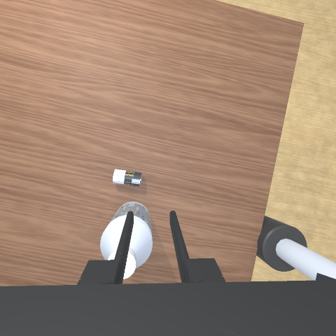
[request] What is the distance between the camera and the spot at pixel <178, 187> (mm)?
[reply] About 371 millimeters.
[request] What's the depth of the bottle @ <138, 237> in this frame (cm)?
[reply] About 22.5 centimeters.
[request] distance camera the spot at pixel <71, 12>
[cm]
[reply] About 34.6 centimeters.
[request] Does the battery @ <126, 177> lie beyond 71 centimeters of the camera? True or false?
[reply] False.
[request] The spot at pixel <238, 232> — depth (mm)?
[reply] About 385 millimeters.
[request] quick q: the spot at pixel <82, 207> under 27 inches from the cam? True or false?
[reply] True.
